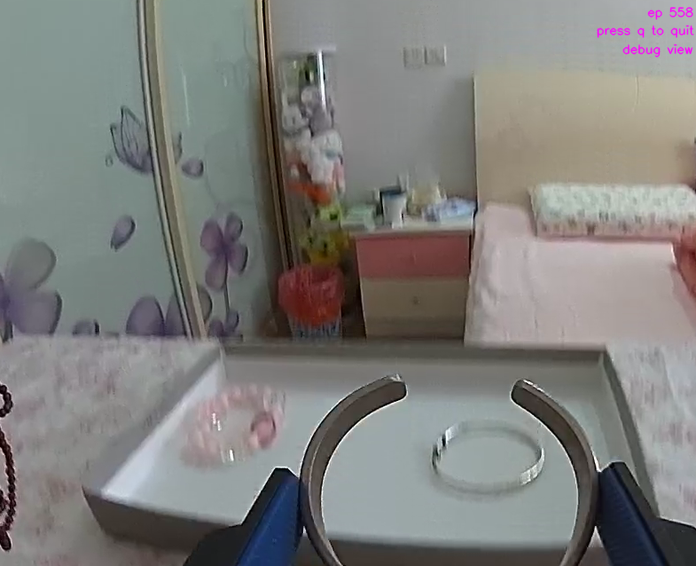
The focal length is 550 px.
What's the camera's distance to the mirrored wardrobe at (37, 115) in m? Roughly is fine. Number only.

1.1

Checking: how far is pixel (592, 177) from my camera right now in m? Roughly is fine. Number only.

2.0

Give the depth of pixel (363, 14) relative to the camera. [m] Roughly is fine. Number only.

2.1

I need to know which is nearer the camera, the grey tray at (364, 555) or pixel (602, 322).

grey tray at (364, 555)

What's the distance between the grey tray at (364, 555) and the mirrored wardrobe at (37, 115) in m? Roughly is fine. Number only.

1.3

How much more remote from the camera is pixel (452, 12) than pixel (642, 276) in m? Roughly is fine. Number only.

0.7

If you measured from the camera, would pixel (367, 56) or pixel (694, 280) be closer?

pixel (694, 280)

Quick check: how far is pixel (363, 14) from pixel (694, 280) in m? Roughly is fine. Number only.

1.7

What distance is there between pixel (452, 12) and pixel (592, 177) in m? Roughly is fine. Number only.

0.9

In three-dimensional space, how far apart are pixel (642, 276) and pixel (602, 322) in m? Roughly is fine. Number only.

0.3

